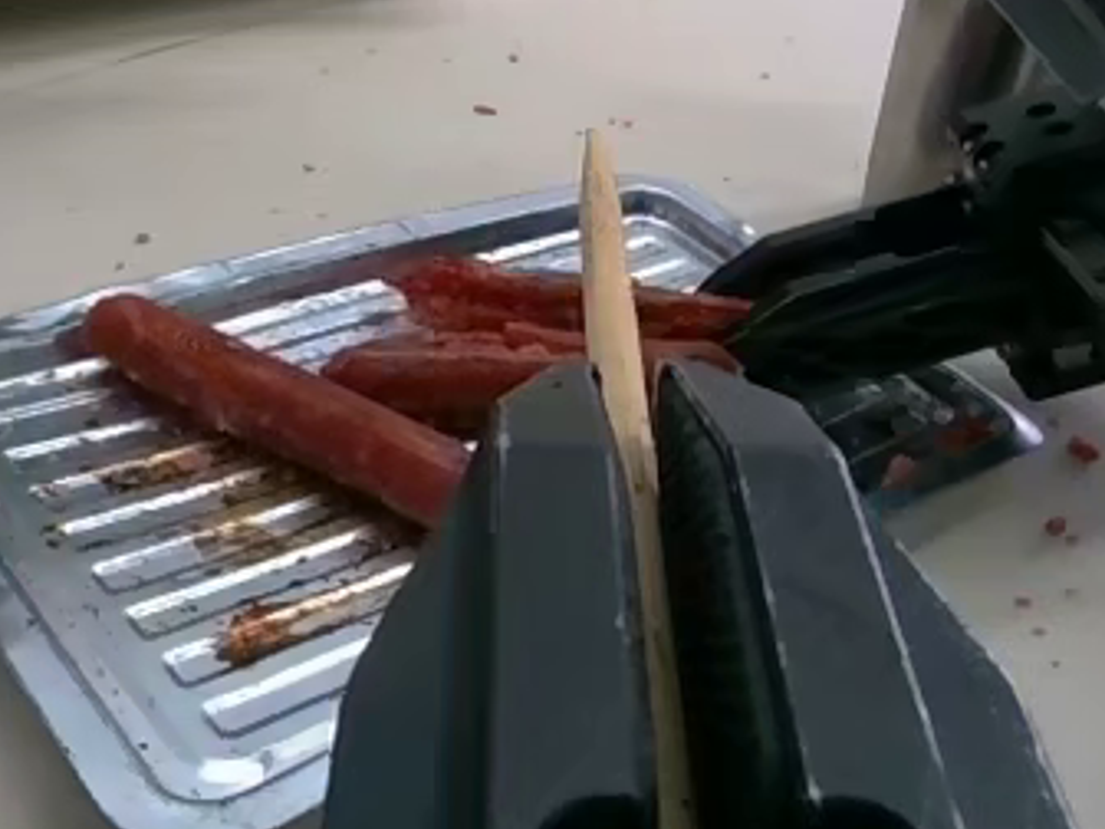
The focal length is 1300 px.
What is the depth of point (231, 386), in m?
0.25
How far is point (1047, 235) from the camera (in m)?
0.26
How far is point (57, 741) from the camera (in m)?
0.18
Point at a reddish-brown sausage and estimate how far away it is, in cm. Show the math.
Position in the image: (310, 422)
Opposite edges: (253, 443), (288, 365)
Apparent size = sqrt((288 - 253)^2 + (443 - 365)^2) = 85 px
Physical size: about 1.6 cm
Distance from the camera = focal length * physical size / apparent size = 1300 * 1.6 / 85 = 24.5 cm
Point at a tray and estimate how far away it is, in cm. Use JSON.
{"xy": [179, 590], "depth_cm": 21.1}
